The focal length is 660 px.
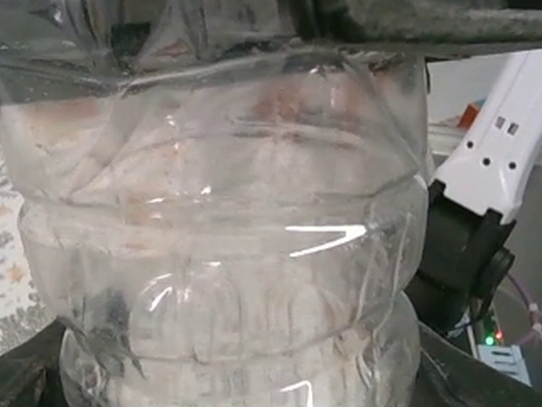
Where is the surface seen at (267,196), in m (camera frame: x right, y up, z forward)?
(-0.001, 0.001, 0.087)

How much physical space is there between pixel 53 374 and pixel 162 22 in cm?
5.4

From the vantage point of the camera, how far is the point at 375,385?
0.329 ft

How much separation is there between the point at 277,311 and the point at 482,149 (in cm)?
43.9

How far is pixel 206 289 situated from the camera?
8.7cm

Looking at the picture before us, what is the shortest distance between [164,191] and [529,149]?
445 millimetres

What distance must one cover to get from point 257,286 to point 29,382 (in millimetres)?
35

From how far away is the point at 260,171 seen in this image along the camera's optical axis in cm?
8.6

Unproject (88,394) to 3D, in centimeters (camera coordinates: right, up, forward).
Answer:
(-2.7, -2.9, 9.7)

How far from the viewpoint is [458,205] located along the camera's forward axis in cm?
51.1

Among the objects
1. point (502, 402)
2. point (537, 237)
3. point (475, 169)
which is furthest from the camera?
point (537, 237)

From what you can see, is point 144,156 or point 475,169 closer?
point 144,156

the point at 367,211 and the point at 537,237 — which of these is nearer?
the point at 367,211

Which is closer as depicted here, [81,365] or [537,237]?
[81,365]

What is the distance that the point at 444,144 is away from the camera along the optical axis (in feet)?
2.72

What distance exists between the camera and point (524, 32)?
8.9 cm

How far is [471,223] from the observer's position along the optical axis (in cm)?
50.6

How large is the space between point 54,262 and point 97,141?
0.067ft

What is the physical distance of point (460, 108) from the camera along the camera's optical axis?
2.762ft

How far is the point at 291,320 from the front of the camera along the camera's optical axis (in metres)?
0.09

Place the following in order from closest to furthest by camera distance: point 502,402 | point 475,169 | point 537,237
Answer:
point 502,402 < point 475,169 < point 537,237

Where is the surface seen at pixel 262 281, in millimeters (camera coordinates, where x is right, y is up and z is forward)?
(-1, -10, 88)
